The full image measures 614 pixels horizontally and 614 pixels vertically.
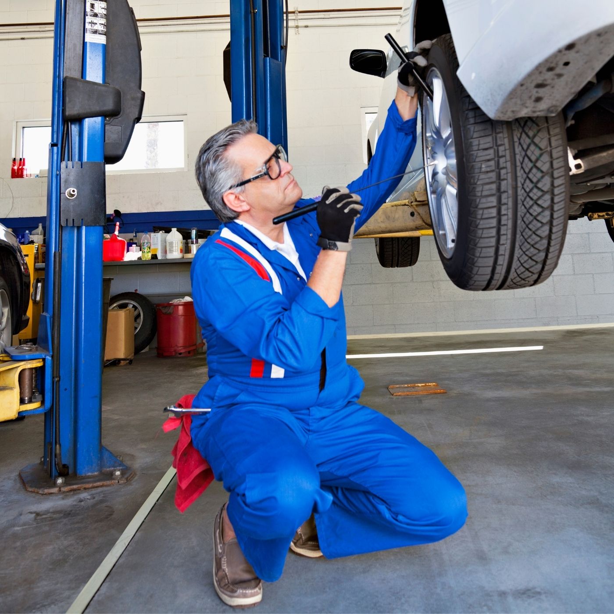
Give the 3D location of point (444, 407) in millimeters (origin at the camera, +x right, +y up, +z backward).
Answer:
(670, -489, -2520)

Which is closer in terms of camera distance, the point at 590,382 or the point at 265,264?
the point at 265,264

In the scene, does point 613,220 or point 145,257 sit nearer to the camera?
point 613,220

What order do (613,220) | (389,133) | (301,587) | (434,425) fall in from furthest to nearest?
(613,220) > (434,425) > (389,133) > (301,587)

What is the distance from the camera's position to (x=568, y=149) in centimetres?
117

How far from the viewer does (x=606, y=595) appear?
1.02 m

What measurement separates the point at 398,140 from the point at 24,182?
5.50 metres

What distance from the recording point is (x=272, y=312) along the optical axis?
104cm

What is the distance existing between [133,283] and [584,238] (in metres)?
4.97

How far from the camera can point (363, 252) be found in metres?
5.73

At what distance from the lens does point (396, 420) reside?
2.34 m

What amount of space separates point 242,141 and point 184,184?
479cm

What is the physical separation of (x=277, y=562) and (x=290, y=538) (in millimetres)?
61

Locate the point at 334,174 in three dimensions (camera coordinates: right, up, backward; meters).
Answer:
(0.31, 1.49, -5.81)

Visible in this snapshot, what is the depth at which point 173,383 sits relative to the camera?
348cm

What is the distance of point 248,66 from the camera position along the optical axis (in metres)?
2.77

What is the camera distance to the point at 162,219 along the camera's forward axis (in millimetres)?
5695

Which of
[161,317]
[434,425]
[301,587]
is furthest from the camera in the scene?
[161,317]

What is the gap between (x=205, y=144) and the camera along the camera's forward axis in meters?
1.25

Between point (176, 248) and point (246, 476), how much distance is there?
428 cm

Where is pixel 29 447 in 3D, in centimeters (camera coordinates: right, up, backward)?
(-118, -59, -220)

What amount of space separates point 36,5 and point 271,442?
6.69 metres

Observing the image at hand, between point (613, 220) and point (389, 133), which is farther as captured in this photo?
point (613, 220)
